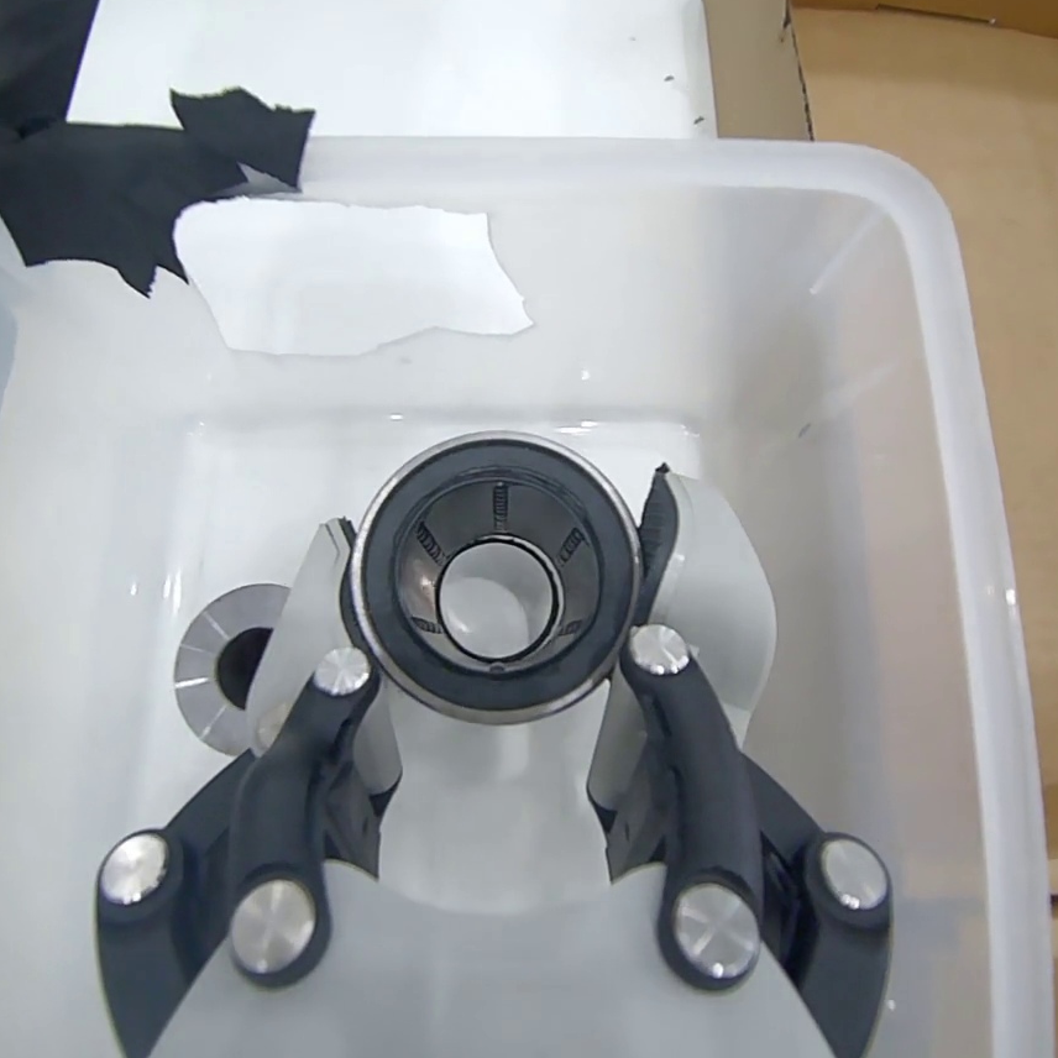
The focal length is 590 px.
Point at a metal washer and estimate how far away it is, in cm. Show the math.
Position in the image: (198, 685)
Endpoints: (202, 742), (242, 587)
Size in pixels = √((242 - 202)² + (742 - 587)²) = 160 px
Real size ≈ 3.4 cm
Distance from the camera = focal length · real size / size in pixels = 590 · 3.4 / 160 = 12.5 cm
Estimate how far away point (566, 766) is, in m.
0.172
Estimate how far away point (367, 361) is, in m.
0.166
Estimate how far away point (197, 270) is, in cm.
12.7
